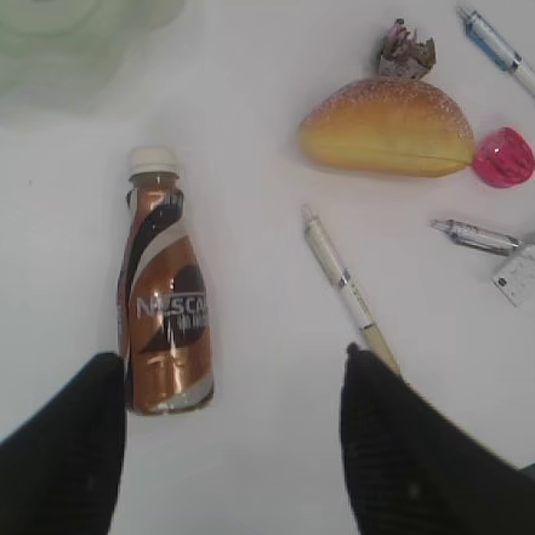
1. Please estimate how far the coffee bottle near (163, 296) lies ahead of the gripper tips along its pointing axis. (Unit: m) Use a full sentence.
Moving straight along its axis, the tool tip reaches the level of the coffee bottle near (163, 296) after 0.219 meters.
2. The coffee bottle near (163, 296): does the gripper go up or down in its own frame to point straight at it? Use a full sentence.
To aim directly at the coffee bottle near (163, 296), the end effector must shift, in its own frame, down.
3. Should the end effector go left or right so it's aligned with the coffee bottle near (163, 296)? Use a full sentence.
With respect to the fingers, the coffee bottle near (163, 296) is located on the left.
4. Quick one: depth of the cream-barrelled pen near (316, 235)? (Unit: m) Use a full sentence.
The cream-barrelled pen near (316, 235) sits 0.417 meters from the camera.
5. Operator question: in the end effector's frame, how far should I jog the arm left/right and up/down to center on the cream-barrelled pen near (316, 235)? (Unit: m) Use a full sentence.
In the gripper frame, pointing the fingers straight at the cream-barrelled pen near (316, 235) calls for a shift of 0.060 meters to the right and 0.076 meters down.
